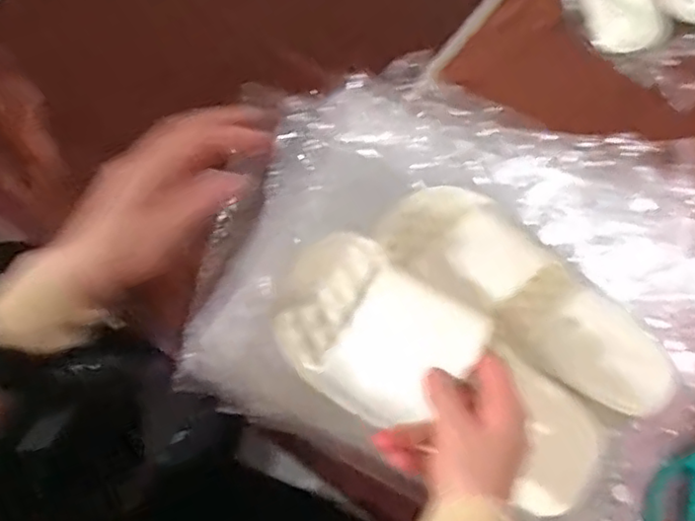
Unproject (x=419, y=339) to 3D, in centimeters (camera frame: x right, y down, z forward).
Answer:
(5.0, 5.6, 45.9)

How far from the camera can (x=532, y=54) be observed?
71.7cm

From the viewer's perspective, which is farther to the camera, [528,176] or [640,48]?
[640,48]

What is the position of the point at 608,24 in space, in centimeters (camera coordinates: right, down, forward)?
(28.7, -26.0, 70.1)

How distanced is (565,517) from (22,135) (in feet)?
2.20

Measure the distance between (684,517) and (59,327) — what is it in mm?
475

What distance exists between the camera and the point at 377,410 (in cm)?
46.4

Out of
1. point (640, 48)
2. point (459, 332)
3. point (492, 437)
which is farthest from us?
point (640, 48)

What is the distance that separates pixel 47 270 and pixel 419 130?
36.2 centimetres

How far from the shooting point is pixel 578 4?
0.71 meters

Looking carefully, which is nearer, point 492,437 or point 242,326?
point 492,437

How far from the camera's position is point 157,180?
40.0cm

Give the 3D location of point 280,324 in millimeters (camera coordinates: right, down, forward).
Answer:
(-48, 46, 477)

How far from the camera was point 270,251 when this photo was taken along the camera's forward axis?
0.59 metres

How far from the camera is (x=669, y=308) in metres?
0.55

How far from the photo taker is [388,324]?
460mm

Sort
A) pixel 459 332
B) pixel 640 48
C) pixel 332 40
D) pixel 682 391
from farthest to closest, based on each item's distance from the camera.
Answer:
pixel 332 40
pixel 640 48
pixel 682 391
pixel 459 332

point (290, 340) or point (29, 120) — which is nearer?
point (290, 340)

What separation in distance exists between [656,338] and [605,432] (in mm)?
99

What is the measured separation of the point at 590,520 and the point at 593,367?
11.8cm

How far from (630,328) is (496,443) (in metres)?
0.23

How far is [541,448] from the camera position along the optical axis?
1.627 feet

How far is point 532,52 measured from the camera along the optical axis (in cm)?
71.8
